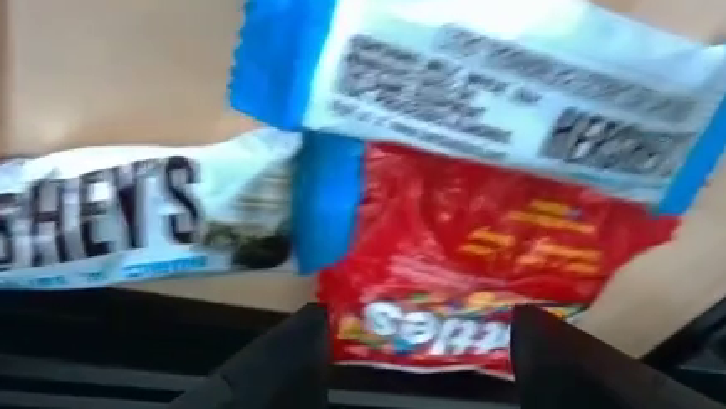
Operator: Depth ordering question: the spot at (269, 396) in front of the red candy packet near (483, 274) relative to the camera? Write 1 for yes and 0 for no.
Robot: 1
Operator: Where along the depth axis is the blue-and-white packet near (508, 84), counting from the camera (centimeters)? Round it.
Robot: 8 cm
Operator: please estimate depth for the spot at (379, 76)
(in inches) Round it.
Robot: 3 in
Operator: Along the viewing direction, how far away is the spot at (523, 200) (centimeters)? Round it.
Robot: 10 cm
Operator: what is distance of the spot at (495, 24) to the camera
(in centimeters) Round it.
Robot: 8 cm
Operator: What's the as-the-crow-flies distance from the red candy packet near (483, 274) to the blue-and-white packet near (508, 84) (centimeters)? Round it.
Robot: 4 cm
